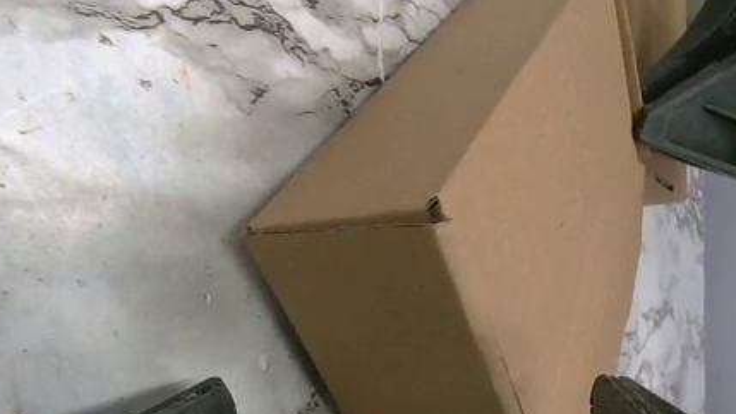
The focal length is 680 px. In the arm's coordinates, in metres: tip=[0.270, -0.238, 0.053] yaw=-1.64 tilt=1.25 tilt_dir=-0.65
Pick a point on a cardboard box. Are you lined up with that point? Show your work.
Cardboard box: at (448, 251)
Going straight down, the gripper lands at: (268, 384)
Error right in the image ≈ -0.012 m, ignoring height (the point only appears right of the landing spot because of the viewpoint)
Error up in the image ≈ 0.029 m
Image right, in the arm's axes = (cos(yaw), sin(yaw)) = (cos(-1.64), sin(-1.64)) = (-0.069, -0.998)
Image up, in the arm's axes = (-sin(yaw), cos(yaw)) = (0.998, -0.069)
Move = error right × image right + error up × image up = -0.012 × (-0.069, -0.998) + 0.029 × (0.998, -0.069) = (0.030, 0.010) m
New position = tip + move = (0.270, -0.238) + (0.030, 0.010) = (0.300, -0.228) m
Length of the move = √(0.030² + 0.010²) = 0.032 m
Lined up (within 0.02 m)? 0.032 ≥ 0.02, so no
